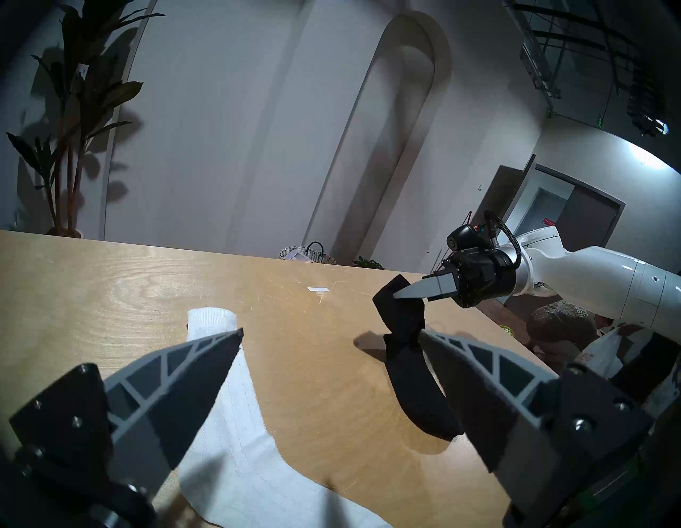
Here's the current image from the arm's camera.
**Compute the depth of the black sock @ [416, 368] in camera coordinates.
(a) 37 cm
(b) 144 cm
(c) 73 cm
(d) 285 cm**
a

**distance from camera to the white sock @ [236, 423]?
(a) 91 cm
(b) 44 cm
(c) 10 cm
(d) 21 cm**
d

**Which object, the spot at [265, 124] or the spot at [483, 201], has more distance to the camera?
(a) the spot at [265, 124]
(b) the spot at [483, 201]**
b

